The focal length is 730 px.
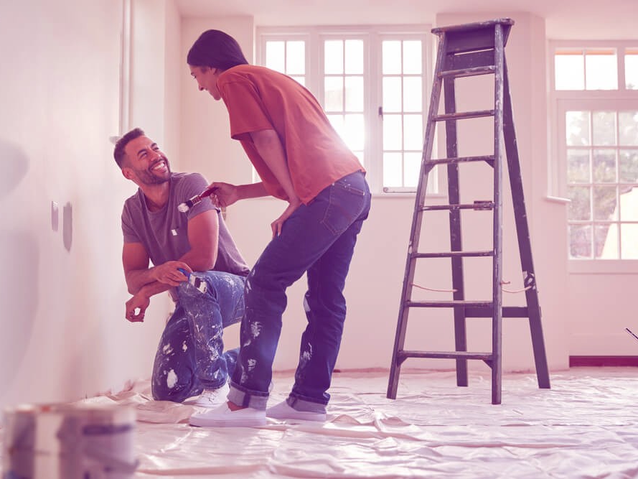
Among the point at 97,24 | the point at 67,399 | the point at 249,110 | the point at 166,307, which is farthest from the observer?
the point at 166,307

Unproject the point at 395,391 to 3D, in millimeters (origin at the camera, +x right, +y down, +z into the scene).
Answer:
(324, 648, 3130)

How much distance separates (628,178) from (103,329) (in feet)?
14.1

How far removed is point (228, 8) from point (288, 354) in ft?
7.87

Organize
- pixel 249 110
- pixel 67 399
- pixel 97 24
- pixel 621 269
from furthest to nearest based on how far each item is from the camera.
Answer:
1. pixel 621 269
2. pixel 97 24
3. pixel 67 399
4. pixel 249 110

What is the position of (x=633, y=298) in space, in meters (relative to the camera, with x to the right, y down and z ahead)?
(2.39, 0.45, 5.59)

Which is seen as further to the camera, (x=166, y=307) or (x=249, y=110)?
(x=166, y=307)

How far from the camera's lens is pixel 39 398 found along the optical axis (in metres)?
2.37

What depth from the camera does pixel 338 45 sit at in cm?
539

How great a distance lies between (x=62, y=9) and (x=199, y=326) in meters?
1.25

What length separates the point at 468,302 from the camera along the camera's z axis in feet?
10.1

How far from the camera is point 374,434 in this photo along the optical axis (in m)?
2.10

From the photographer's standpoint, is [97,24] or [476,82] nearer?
[97,24]

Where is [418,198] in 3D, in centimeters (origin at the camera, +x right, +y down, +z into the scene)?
(44, -18, 323)

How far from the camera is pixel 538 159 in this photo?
517 cm

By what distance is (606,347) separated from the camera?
217 inches

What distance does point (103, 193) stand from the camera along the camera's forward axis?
317 centimetres

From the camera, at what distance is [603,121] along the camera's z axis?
5.75 metres

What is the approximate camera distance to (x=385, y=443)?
199cm

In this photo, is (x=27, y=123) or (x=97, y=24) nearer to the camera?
(x=27, y=123)

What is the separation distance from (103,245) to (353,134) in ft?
8.51

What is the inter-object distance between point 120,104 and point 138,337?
3.93 feet

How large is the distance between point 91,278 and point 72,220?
323 millimetres
